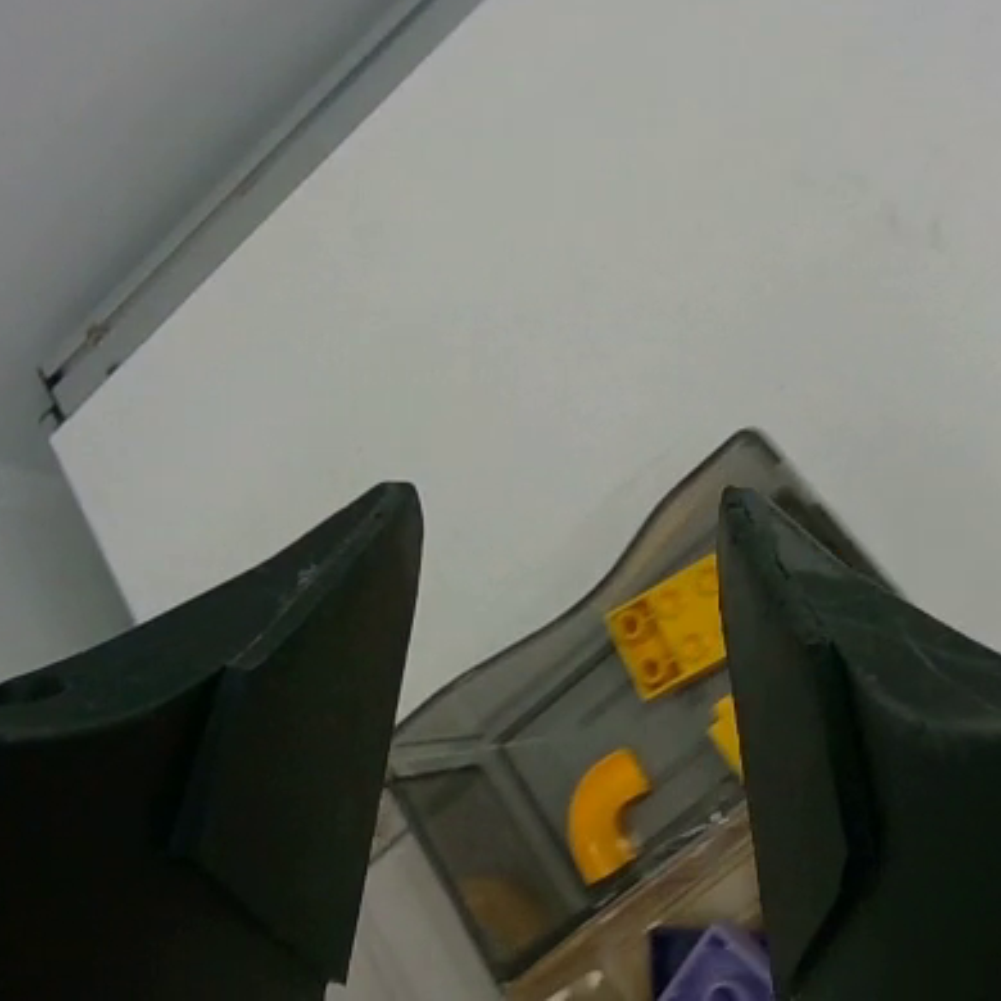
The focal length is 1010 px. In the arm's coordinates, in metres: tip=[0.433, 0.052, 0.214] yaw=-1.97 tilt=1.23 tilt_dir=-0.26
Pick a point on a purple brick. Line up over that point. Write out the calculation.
Purple brick: at (730, 961)
Going straight down, the gripper lands at: (819, 629)
Error right in the image: about -0.027 m
Error up in the image: about -0.096 m
Image right, in the arm's axes = (cos(yaw), sin(yaw)) = (cos(-1.97), sin(-1.97)) = (-0.389, -0.921)
Image up, in the arm's axes = (-sin(yaw), cos(yaw)) = (0.921, -0.389)
Move = error right * image right + error up * image up = -0.027 * (-0.389, -0.921) + (-0.096) * (0.921, -0.389) = (-0.078, 0.062) m
New position = tip + move = (0.433, 0.052) + (-0.078, 0.062) = (0.355, 0.114) m
Length of the move = sqrt((-0.078)^2 + 0.062^2) = 0.100 m
Lined up before moving (within 0.02 m)? 0.100 >= 0.02, so no
